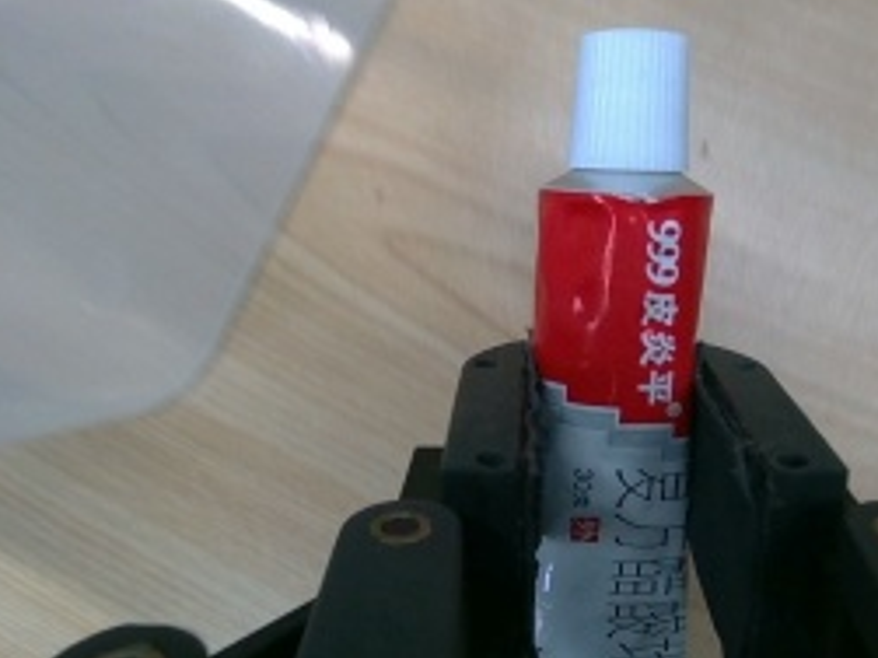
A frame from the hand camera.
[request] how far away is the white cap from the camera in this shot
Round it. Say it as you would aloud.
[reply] nine centimetres
